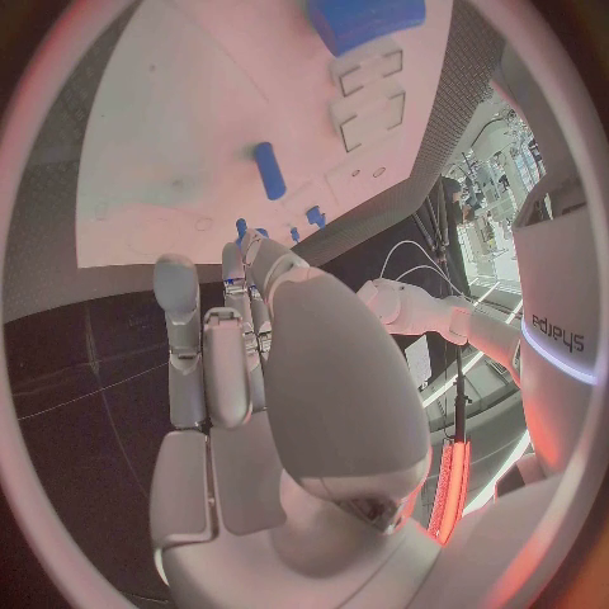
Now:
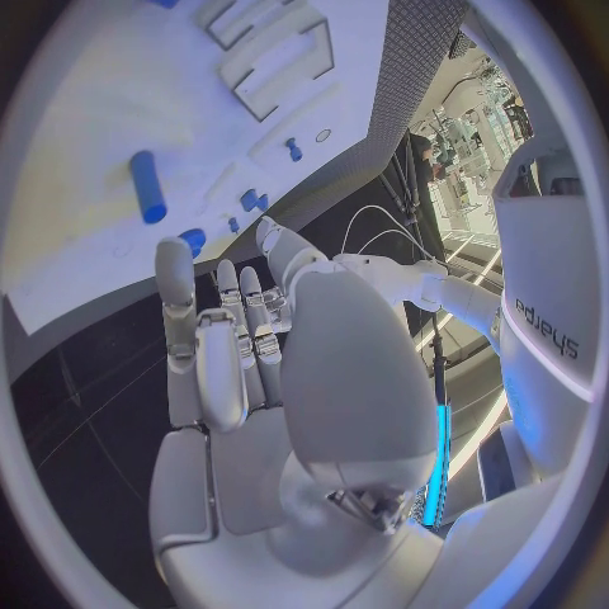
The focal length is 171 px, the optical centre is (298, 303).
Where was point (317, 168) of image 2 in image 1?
[367, 199]
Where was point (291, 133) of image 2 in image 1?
[358, 166]
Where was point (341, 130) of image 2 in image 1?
[392, 169]
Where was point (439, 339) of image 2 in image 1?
[462, 377]
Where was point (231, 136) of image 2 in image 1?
[320, 157]
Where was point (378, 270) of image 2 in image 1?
[412, 298]
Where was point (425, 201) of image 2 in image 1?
[454, 242]
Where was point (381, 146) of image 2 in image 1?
[419, 186]
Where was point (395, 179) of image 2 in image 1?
[427, 219]
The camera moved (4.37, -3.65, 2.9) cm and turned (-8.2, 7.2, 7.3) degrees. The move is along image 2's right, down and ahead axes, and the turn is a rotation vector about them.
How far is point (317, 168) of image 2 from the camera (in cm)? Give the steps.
Match in image 1: (367, 199)
Lens distortion: too large to triangulate
Estimated depth ≈ 26.8 cm
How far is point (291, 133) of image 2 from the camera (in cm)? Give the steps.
Match in image 1: (358, 166)
Lens distortion: too large to triangulate
Estimated depth ≈ 14.9 cm
